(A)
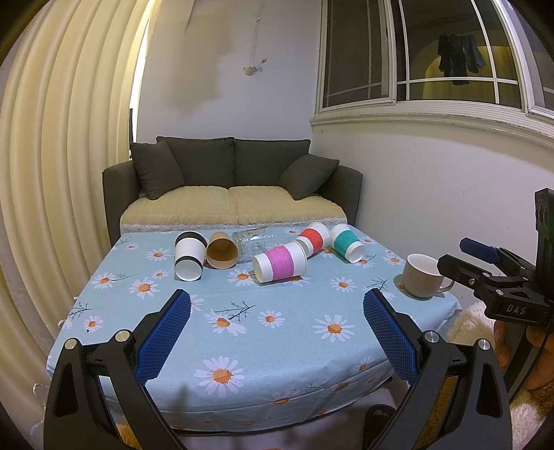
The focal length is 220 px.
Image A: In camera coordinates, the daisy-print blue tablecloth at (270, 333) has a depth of 29.0 cm.
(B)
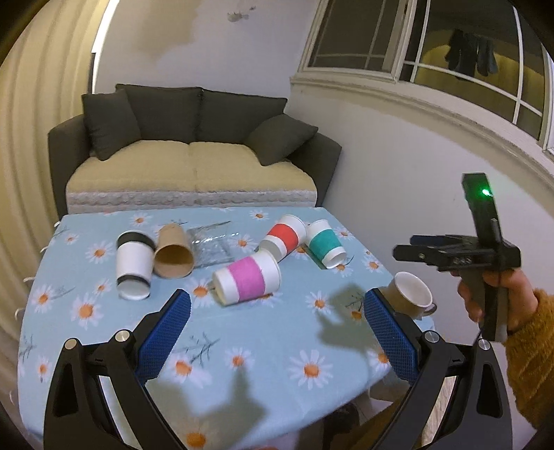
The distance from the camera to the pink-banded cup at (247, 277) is 30.5 cm.
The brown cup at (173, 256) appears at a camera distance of 34.9 cm.
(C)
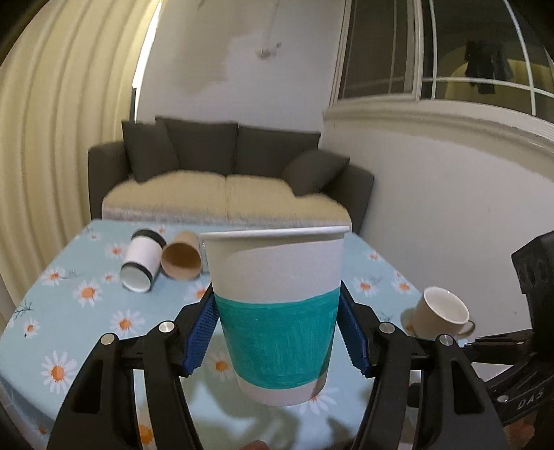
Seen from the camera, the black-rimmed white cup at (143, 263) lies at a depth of 27.0 cm.
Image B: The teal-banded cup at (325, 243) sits 44.2 cm from the camera.
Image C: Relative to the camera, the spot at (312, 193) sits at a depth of 107.8 cm.
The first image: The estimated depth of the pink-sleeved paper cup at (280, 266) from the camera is 39.7 cm.
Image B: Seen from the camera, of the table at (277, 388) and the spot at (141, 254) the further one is the spot at (141, 254).
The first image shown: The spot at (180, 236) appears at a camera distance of 43.2 cm.
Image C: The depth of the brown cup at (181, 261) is 35.0 cm.
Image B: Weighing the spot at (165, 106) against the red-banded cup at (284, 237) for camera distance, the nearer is the red-banded cup at (284, 237).
